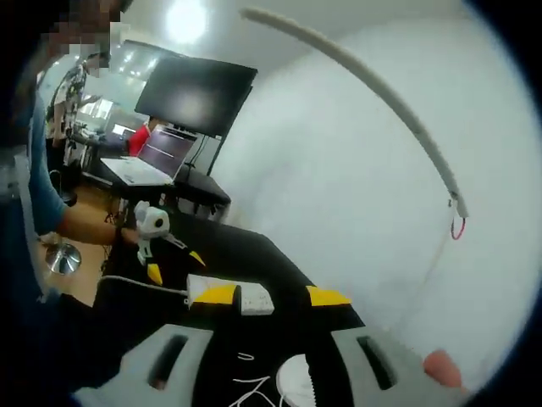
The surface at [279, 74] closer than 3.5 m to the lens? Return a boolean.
true
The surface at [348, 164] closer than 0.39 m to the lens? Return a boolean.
false
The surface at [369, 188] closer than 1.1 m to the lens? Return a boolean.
true
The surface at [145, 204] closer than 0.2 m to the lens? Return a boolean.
false
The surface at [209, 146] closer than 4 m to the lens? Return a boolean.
true
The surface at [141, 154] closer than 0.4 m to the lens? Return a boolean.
false
